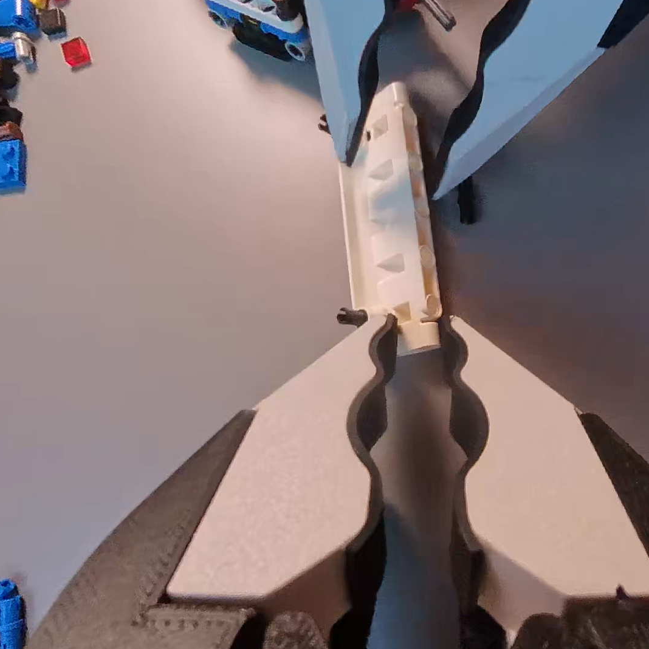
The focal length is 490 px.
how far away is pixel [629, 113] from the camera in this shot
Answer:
153 mm
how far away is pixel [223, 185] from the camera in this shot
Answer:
188 mm
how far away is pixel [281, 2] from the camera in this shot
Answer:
165 mm
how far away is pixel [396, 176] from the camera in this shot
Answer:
162 mm
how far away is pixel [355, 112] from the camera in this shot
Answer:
137 mm
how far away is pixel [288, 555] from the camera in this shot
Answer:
69 mm
